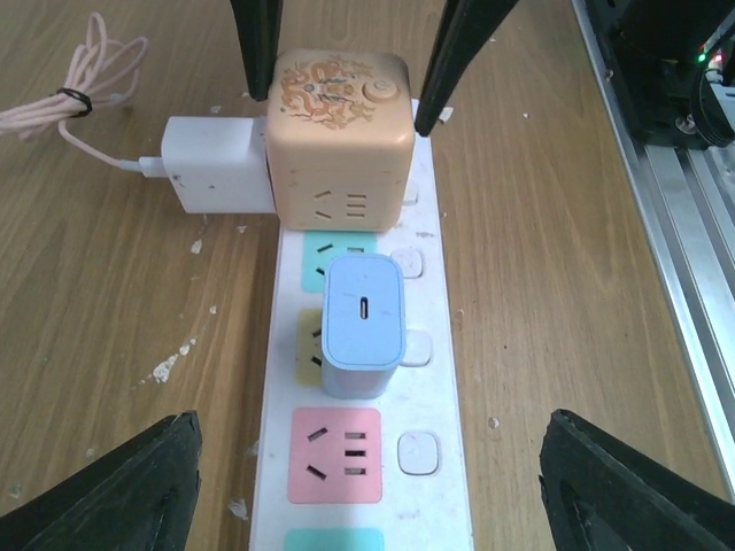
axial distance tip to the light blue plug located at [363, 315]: 0.060 m
